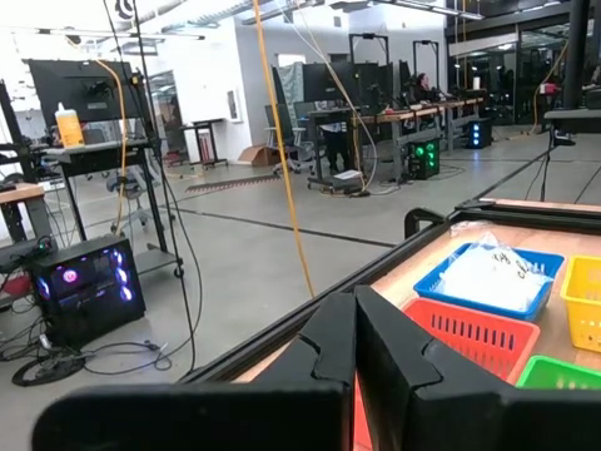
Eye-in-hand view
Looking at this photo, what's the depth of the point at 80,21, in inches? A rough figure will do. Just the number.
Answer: 181
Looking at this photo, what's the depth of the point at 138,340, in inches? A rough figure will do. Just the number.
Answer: 86
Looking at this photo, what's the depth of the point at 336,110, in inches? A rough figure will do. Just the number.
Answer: 179
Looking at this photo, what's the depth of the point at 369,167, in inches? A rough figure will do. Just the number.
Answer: 202
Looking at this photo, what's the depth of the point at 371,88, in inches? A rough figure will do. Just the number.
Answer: 186
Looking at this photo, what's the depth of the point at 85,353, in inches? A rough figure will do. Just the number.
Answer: 84
